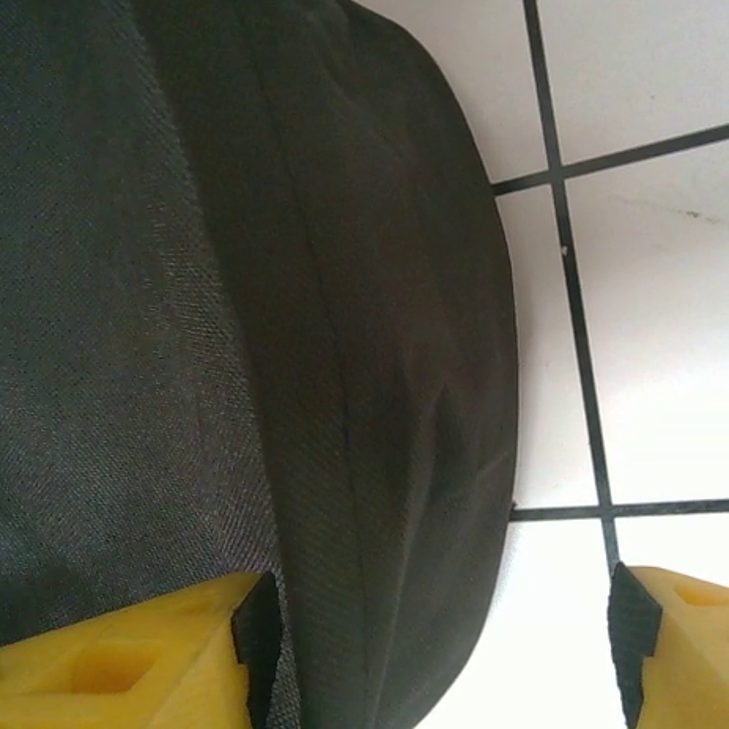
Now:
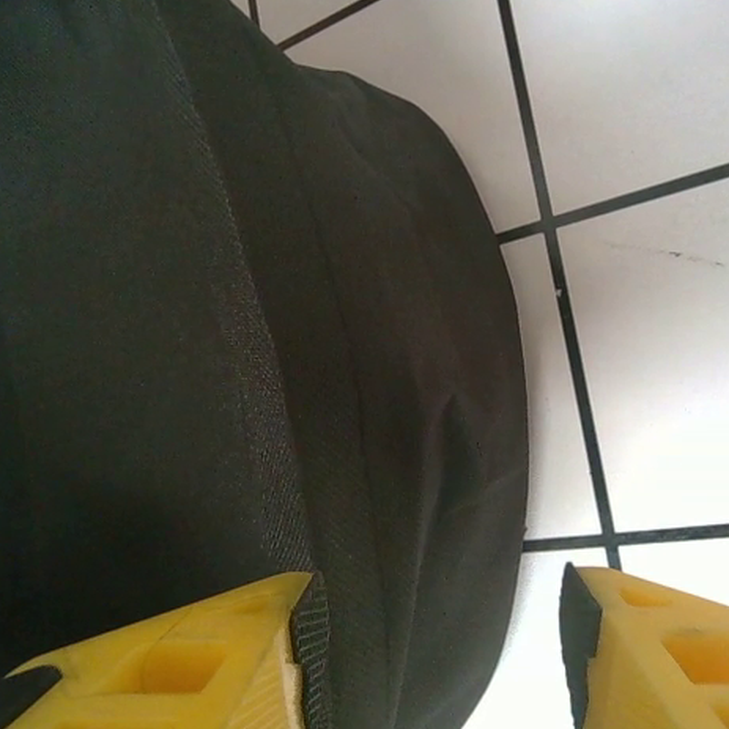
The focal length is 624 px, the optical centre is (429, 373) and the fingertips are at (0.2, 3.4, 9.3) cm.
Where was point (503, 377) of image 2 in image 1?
[495, 348]
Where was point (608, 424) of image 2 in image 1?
[609, 392]
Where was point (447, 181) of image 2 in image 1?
[440, 122]
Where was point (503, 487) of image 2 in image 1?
[493, 469]
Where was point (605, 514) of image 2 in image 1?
[603, 485]
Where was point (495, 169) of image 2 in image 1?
[496, 109]
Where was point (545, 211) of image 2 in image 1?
[553, 161]
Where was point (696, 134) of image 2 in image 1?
[723, 82]
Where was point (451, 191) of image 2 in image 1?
[443, 133]
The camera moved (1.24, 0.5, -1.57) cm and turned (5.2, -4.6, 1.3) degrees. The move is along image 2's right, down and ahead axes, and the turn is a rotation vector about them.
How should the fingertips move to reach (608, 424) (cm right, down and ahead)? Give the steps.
Same point in image 1: (609, 392)
Lens distortion: small
Corrected for the turn = (609, 392) rotated by (-5.2, 4.6, -1.3) degrees = (667, 445)
Shift in x = 667 - 608 = 59 px
Pixels from centre = 667 - 429 = 238 px
Depth = (focal length * move right - pixels from centre * move ahead) / shift = (624 * 1.24 - 238 * (-1.57)) / 59 = (773.76 - (-373.66)) / 59 = 1147.42 / 59 = 19.4 cm
Right of the camera = (x - centre x) * depth / focal length = (608 - 429) * 19.4 / 624 = 5.6 cm
Down from the camera = (y - centre y) * depth / focal length = (424 - 373) * 19.4 / 624 = 1.6 cm
Offset = (right, down, depth) - fingertips = (5.6, 1.6, 19.4) - (0.2, 3.4, 9.3) = (5.4, -1.8, 10.1) cm
Would the fingertips close on that exact spot? no
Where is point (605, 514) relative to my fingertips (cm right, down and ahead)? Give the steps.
Same point in image 1: (603, 485)
Lens distortion: small
Corrected for the turn = (603, 485) rotated by (-5.2, 4.6, -1.3) degrees = (666, 544)
Shift in x = 666 - 605 = 61 px
Pixels from centre = 666 - 429 = 237 px
Depth = (focal length * move right - pixels from centre * move ahead) / shift = (624 * 1.24 - 237 * (-1.57)) / 61 = (773.76 - (-372.09)) / 61 = 1145.85 / 61 = 18.8 cm
Right of the camera = (x - centre x) * depth / focal length = (605 - 429) * 18.8 / 624 = 5.3 cm
Down from the camera = (y - centre y) * depth / focal length = (514 - 373) * 18.8 / 624 = 4.2 cm
Offset = (right, down, depth) - fingertips = (5.3, 4.2, 18.8) - (0.2, 3.4, 9.3) = (5.1, 0.8, 9.5) cm
Would the fingertips close on that exact spot? no
